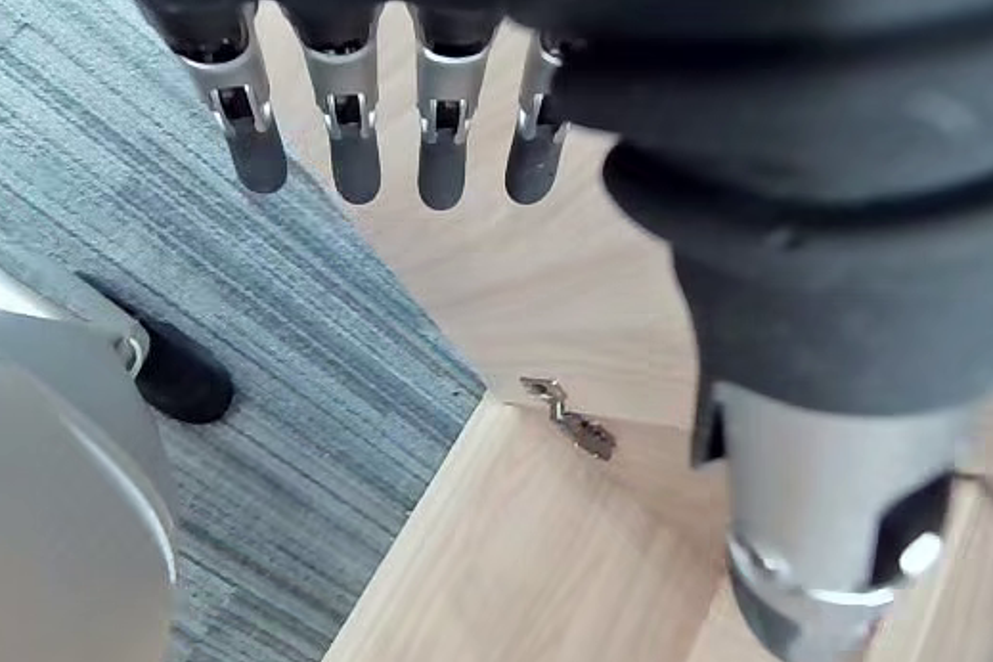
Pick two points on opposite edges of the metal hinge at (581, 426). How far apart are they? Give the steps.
True span ≈ 10.5 cm
Opposite edges: (529, 377), (611, 455)
Apparent span = √((611 − 529)² + (455 − 377)²) = 113 px
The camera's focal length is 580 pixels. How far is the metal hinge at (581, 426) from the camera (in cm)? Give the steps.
Distance from the camera = focal length × true span / apparent span = 580 × 10.5 / 113 = 53.9 cm
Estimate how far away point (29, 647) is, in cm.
17.6
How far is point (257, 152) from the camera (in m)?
0.151
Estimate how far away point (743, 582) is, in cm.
6.4
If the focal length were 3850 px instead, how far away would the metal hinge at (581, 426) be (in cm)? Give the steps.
Distance from the camera = focal length × true span / apparent span = 3850 × 10.5 / 113 = 357.7 cm
